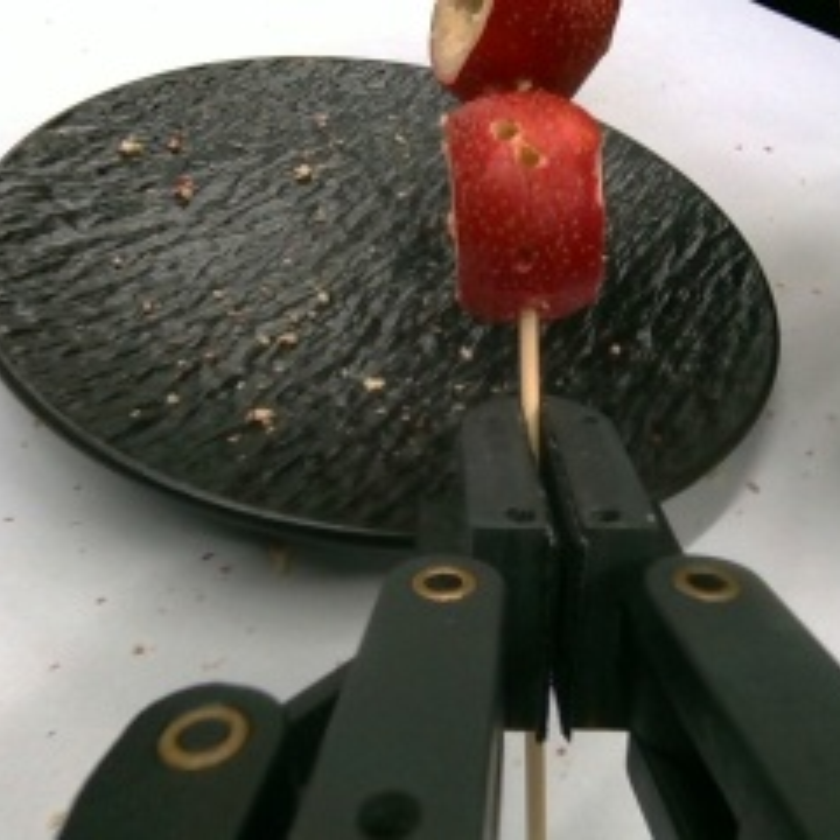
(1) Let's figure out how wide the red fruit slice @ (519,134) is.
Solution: 0.7 in
